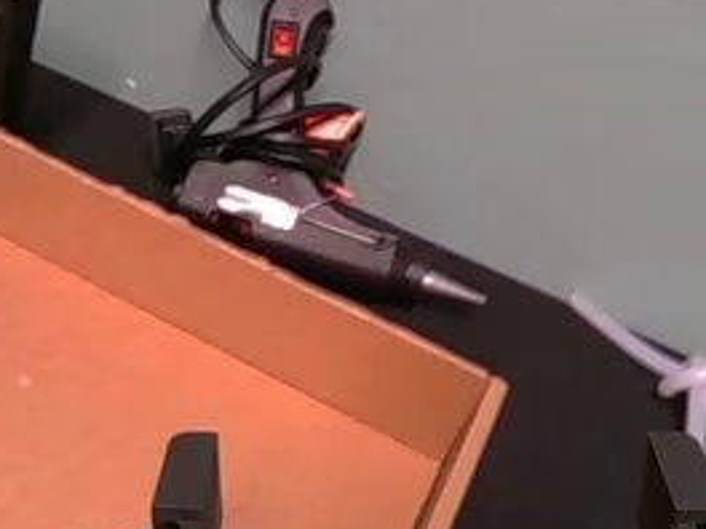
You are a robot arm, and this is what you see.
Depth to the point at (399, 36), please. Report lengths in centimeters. Depth: 41.4 cm.
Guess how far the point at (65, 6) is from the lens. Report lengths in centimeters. 47.3 cm.
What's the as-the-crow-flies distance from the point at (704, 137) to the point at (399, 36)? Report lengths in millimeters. Best guess: 124 mm.
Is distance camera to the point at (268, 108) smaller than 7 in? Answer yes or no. no
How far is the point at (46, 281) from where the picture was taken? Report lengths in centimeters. It's about 36.8 cm away.
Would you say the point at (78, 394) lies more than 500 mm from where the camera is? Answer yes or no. no
